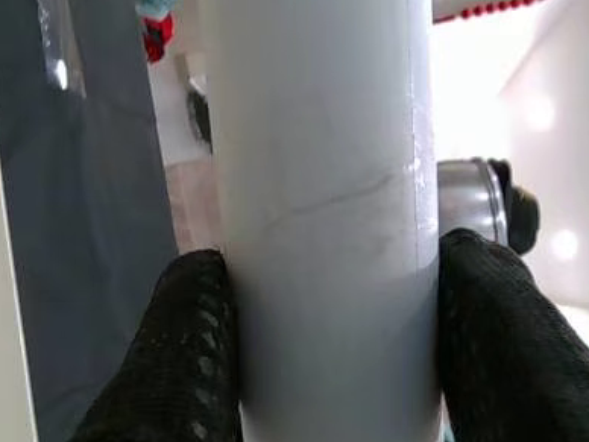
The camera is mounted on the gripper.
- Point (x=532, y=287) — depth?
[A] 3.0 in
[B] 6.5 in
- A
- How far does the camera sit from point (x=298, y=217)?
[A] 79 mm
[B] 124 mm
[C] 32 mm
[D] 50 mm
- A
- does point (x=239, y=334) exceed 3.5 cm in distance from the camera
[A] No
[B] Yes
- B
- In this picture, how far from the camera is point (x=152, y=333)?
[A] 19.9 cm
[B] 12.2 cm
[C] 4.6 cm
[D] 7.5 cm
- D
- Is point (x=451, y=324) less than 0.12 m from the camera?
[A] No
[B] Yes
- B
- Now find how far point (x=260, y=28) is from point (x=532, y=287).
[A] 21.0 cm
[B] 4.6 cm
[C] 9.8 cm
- B
